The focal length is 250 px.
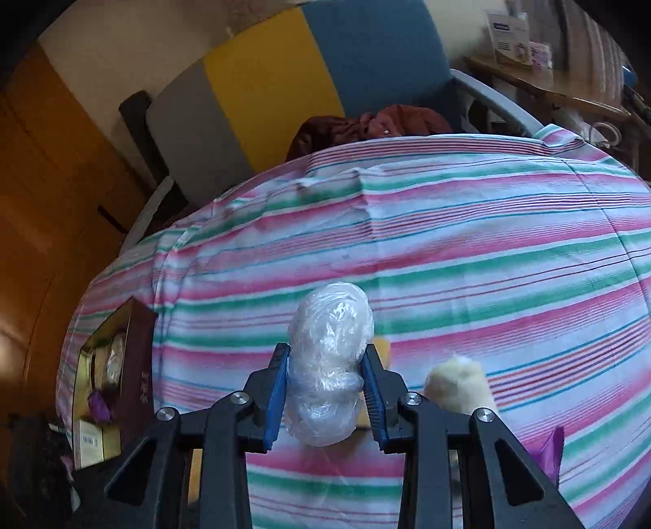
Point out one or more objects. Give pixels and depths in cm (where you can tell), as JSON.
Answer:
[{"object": "open box", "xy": [109, 378]}, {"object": "white plastic-wrapped ball", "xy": [329, 366], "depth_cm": 9.9}]

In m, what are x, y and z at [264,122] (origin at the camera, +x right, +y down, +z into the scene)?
(-0.198, -0.539, 0.686)

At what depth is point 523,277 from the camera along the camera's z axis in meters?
0.175

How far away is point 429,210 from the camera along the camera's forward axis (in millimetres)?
248

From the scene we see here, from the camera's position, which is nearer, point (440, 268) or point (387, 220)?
point (440, 268)

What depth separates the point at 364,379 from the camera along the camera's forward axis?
10.2cm

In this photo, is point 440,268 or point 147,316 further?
point 147,316

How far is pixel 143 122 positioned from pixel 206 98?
16.37 inches

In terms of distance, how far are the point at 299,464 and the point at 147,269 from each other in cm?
46.3

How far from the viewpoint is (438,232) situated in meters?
0.232

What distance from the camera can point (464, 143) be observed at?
11.07 inches

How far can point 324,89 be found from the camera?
58.9 centimetres

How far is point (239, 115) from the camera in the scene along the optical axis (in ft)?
2.190

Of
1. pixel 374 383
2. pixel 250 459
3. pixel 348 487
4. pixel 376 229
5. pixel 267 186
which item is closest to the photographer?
pixel 374 383

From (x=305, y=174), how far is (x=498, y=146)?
299 millimetres

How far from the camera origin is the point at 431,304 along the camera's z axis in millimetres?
200

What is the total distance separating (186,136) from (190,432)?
3.383 ft

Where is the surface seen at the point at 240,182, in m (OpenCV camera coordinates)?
(-0.323, -0.398, 0.872)
